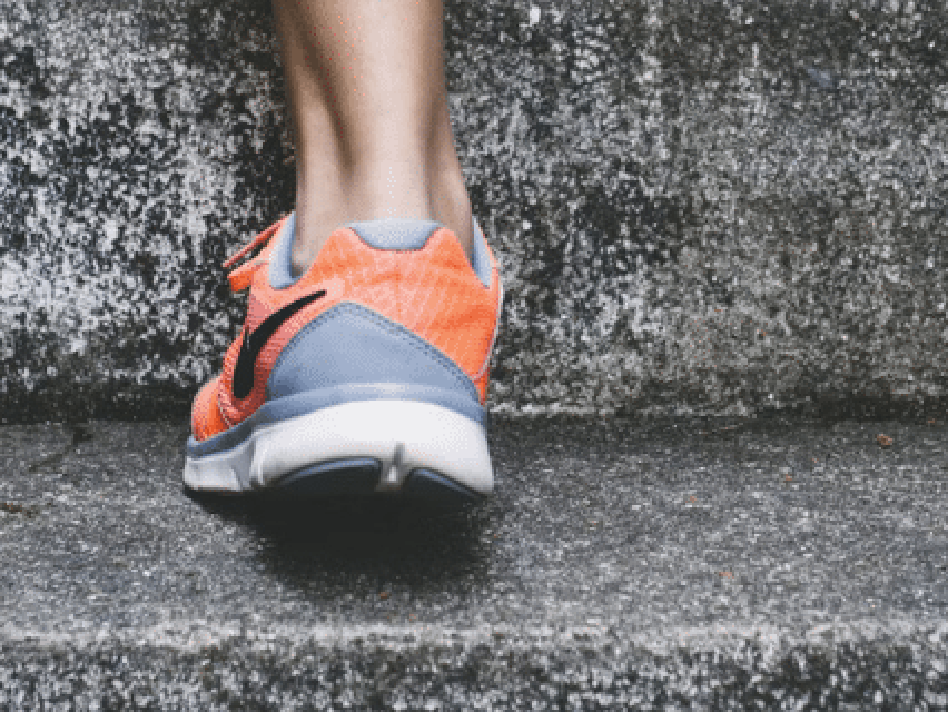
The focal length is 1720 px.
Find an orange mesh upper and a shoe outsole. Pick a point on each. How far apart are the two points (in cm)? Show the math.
Orange mesh upper: at (377, 288), depth ≈ 54.7 cm
Shoe outsole: at (352, 455), depth ≈ 52.1 cm
Offset across the image ≈ 4.9 cm
Depth offset = 54.7 − 52.1 = 2.6 cm
Total distance = √(offset across the image² + depth offset²) = √(4.9² + 2.6²) = 5.5 cm
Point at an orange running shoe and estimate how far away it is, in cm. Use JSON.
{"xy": [354, 368], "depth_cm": 53.3}
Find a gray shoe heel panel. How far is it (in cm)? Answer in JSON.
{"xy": [363, 357], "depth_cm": 53.4}
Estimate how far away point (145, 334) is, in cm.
66.5
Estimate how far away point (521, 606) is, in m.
0.53
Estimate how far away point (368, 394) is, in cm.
52.6
